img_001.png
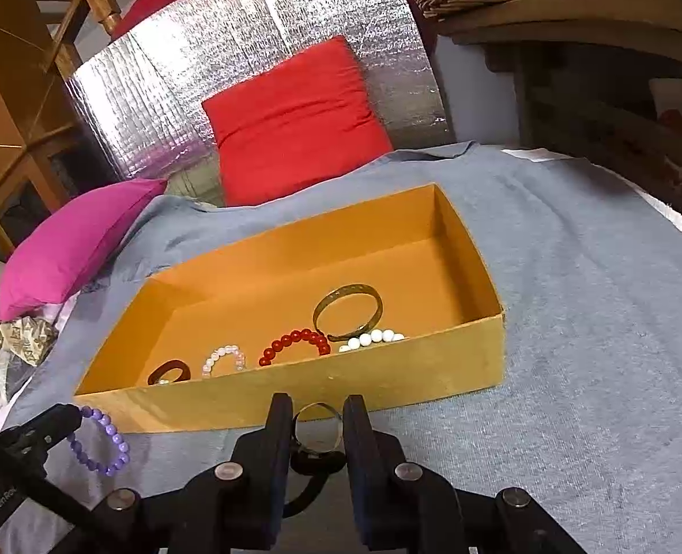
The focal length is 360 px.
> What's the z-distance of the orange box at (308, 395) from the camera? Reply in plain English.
The camera sees the orange box at (308, 395) at a depth of 21.5 cm.
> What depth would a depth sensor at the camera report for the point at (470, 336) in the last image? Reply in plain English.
Measured from the camera, the point at (470, 336) in the last image is 17.8 cm away.
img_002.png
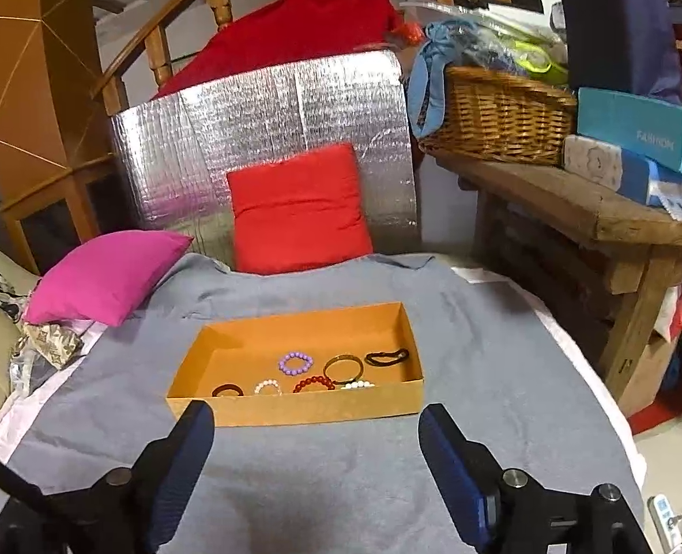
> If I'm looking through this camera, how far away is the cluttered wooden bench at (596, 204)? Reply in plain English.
The distance from the camera to the cluttered wooden bench at (596, 204) comes out to 41.1 cm.
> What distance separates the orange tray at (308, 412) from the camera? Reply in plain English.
Measured from the camera, the orange tray at (308, 412) is 44.5 cm away.
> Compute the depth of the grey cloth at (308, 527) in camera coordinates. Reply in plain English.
The grey cloth at (308, 527) appears at a camera distance of 31.6 cm.
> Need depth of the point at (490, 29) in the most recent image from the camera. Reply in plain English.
Looking through the camera, the point at (490, 29) in the most recent image is about 56.4 cm away.
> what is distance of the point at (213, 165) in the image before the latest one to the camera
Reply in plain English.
The depth at the point at (213, 165) in the image before the latest one is 97.2 cm.
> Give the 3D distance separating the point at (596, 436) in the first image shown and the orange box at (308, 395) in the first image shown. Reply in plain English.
The distance of the point at (596, 436) in the first image shown from the orange box at (308, 395) in the first image shown is about 18.4 cm.
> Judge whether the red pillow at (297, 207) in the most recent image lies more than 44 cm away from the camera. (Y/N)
Y
